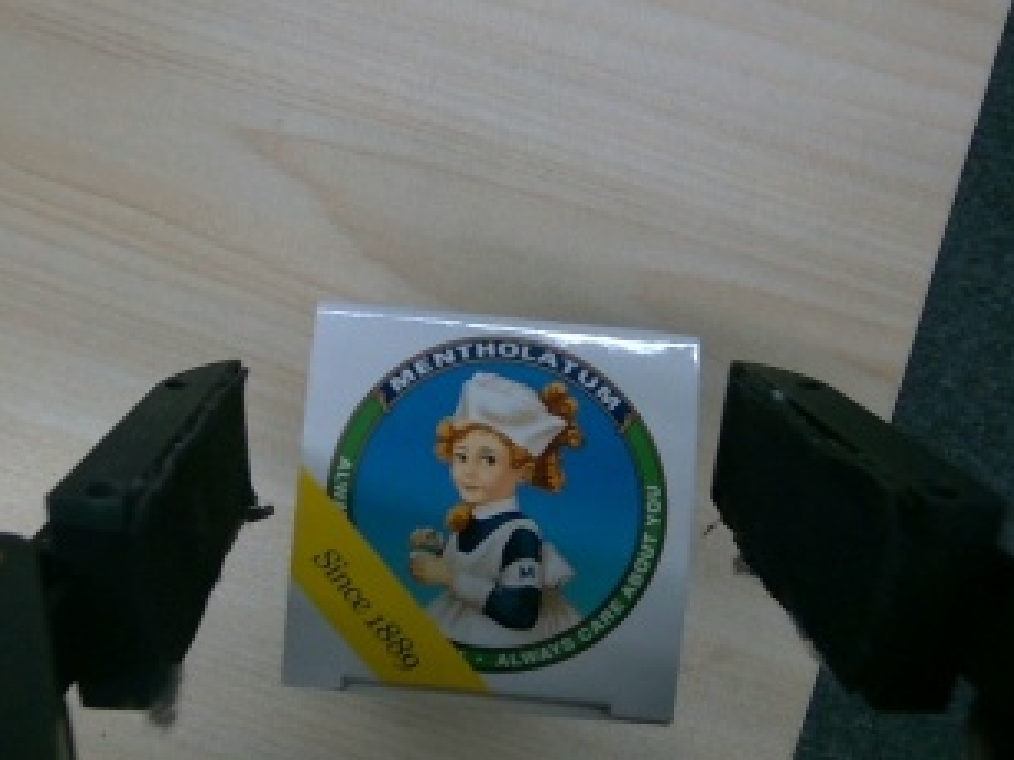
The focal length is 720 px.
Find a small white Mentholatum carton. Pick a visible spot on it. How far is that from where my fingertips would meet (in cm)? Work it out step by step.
Where the fingertips would meet: pixel (478, 404), depth ≈ 11.2 cm
Small white Mentholatum carton: pixel (497, 494), depth ≈ 8.2 cm
Forward = object depth − fingertip depth = 8.2 − 11.2 = -3.0 cm
Right of the fingertips ≈ 0.0 cm
Down from the fingertips ≈ 0.8 cm
Total distance = √(forward² + right² + down²) = √((-3.0)² + 0.0² + 0.8²) = 3.1 cm
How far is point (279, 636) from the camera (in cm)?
14.5
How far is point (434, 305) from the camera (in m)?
0.148
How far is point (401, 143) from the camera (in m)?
0.149
